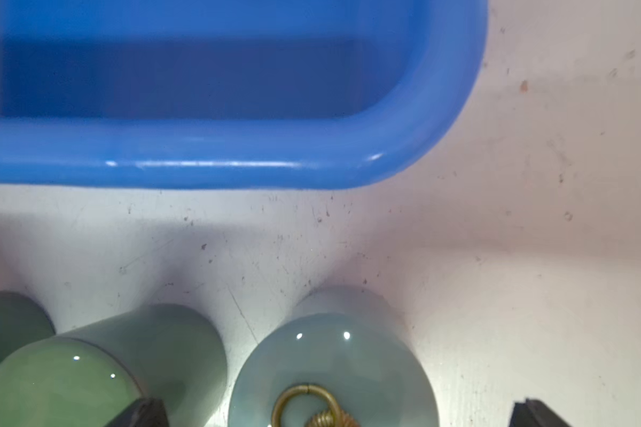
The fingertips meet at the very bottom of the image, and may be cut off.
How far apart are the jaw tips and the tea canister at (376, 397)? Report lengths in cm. 3.6 centimetres
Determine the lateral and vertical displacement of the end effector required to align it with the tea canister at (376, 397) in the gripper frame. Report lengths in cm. right 1.0 centimetres / down 2.3 centimetres
